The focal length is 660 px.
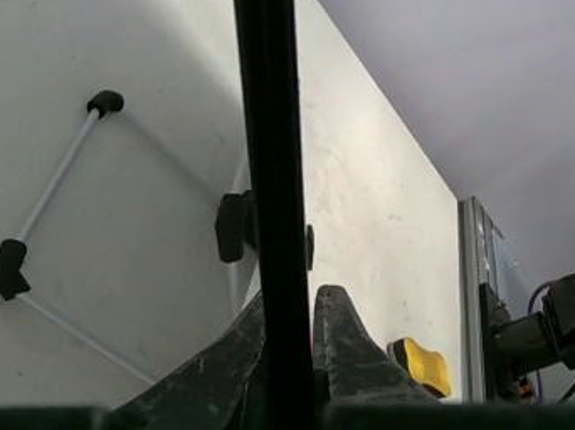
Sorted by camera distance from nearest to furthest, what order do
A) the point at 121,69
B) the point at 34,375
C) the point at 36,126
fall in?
the point at 34,375, the point at 36,126, the point at 121,69

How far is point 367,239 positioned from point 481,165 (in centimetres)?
40.5

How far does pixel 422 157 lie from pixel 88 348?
2.143ft

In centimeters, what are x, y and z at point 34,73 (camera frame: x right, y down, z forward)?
(-13.0, -7.3, 34.9)

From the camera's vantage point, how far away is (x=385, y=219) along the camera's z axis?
2.165ft

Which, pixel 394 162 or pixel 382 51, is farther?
pixel 382 51

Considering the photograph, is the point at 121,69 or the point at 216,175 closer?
the point at 121,69

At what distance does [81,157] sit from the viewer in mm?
350

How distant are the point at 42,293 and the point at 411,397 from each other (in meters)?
0.24

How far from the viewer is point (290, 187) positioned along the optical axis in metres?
0.09

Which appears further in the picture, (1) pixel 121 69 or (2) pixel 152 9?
(2) pixel 152 9

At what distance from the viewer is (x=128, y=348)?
0.32m

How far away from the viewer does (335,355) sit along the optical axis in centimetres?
9.8

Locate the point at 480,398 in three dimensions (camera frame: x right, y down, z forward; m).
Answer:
(0.193, 0.184, 0.645)

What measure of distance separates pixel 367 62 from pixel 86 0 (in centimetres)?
52.3

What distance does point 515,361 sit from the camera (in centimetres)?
71.8

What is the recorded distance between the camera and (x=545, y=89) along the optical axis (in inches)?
33.79

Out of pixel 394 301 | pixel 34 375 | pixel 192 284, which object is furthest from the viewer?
pixel 394 301

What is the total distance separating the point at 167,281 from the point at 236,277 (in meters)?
0.06

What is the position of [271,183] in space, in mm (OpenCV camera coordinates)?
(-2, -4, 85)

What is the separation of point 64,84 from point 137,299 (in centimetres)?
12.5

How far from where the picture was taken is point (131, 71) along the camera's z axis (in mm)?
420

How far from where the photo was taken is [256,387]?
88mm
